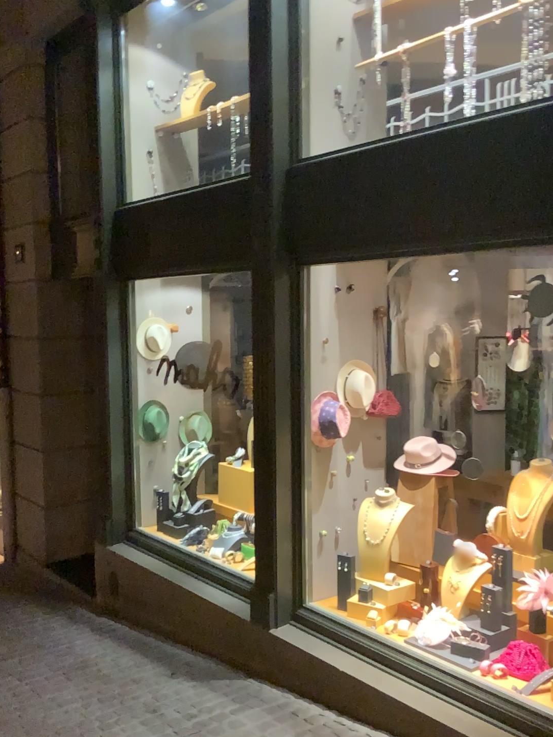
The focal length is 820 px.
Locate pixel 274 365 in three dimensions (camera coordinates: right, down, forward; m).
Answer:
(-0.01, -0.02, 4.26)

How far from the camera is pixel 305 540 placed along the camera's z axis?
4.42 metres

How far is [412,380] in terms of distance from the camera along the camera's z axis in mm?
4718

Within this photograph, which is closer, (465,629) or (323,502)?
(465,629)

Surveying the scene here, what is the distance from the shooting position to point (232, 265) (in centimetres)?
477

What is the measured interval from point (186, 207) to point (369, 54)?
137 cm

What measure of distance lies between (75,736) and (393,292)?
2.79 metres

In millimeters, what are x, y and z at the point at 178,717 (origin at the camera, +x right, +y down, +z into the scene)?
(-457, 1630, 3785)

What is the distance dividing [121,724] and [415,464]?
201cm

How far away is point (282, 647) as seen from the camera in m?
4.14

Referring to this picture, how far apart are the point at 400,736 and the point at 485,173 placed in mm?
2323

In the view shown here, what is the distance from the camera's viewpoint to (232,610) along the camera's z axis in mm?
4583

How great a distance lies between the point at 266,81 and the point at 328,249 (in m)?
0.92

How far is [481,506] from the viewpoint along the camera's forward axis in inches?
186

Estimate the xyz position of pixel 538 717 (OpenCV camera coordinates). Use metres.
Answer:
(1.02, 1.36, 3.21)

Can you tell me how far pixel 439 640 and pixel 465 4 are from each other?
2.89 metres

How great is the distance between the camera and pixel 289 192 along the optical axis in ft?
13.5

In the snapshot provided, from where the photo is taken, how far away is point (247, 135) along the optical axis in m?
4.19

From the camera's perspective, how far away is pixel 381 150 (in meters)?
3.64
